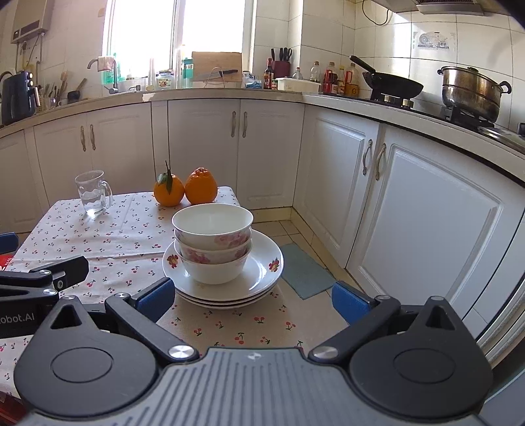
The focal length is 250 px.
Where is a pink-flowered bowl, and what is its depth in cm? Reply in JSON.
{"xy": [199, 256], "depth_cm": 29.7}
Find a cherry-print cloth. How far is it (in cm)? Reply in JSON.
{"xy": [124, 243], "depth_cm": 44.1}
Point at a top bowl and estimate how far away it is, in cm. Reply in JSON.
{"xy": [205, 226], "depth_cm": 35.2}
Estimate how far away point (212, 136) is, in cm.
123.4
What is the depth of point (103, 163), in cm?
112.6
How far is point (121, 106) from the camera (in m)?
1.002
